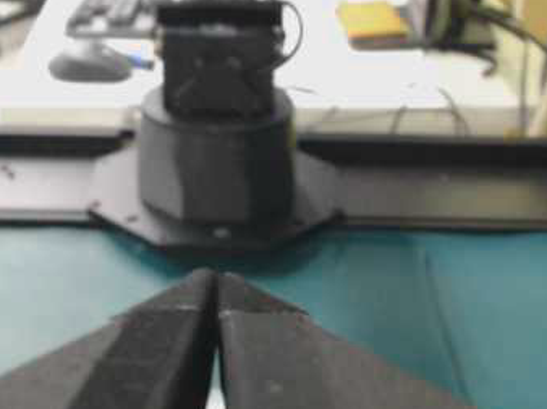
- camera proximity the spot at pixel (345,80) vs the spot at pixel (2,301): the spot at pixel (2,301)
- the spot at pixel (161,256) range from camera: 77 cm
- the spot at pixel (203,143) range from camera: 75 cm
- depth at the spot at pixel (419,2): 134 cm
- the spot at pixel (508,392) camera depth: 64 cm
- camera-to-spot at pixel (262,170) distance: 77 cm
